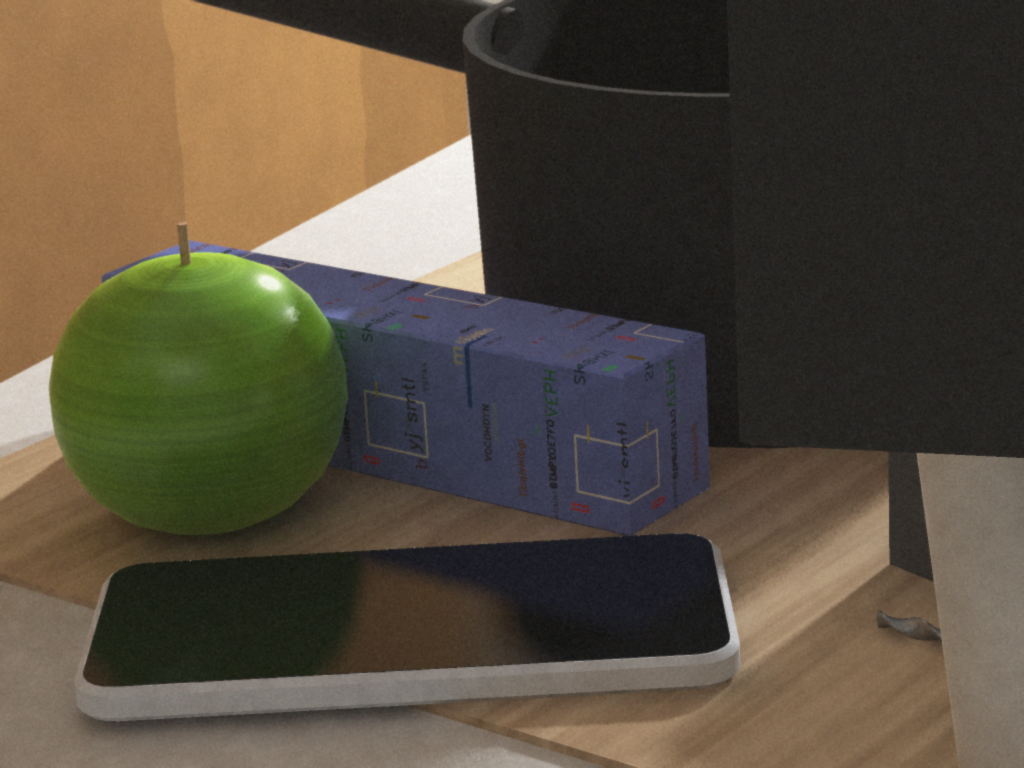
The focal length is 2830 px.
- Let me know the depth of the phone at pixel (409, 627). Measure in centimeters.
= 62.7
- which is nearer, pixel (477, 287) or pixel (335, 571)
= pixel (335, 571)
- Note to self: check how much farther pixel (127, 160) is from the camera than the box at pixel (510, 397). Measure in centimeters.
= 50.1
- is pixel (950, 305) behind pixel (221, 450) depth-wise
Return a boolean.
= false
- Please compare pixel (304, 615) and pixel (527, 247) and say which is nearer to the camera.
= pixel (304, 615)
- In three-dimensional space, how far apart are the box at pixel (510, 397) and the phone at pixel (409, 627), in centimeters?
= 8.9
